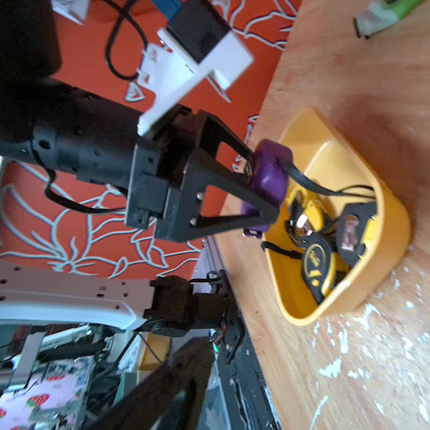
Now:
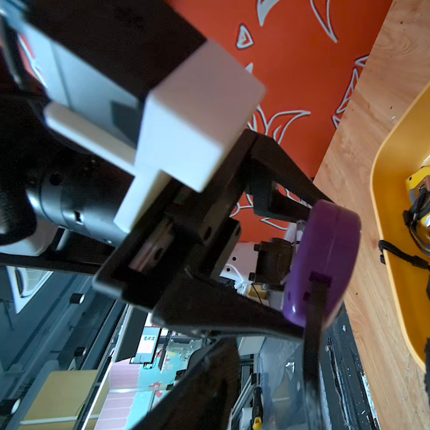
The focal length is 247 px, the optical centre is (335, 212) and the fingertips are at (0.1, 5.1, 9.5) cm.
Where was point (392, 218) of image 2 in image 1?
[276, 228]
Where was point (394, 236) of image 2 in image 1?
[276, 238]
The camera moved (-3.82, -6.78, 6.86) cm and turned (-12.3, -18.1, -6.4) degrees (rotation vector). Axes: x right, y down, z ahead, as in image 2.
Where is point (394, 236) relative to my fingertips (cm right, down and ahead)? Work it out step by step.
Match in image 1: (276, 238)
Lens distortion: small
Without the rotation = (276, 238) rotated by (12.3, 18.1, 6.4) degrees = (356, 182)
Parallax in y = 182 − 236 = -54 px
Pixels from centre = 182 − 212 = -30 px
Depth = (focal length × move down − pixels from centre × move ahead) ÷ parallax = (247 × (-6.78) − (-30) × 6.86) ÷ (-54) = (-1674.66 − (-205.8)) ÷ (-54) = -1468.86 ÷ (-54) = 27.2 cm
Right of the camera ≈ 6.5 cm
Down from the camera ≈ 2.4 cm
Offset = (right, down, depth) − fingertips = (6.5, 2.4, 27.2) − (0.1, 5.1, 9.5) = (6.4, -2.7, 17.7) cm
If I closed now, would that point be between the fingertips? no
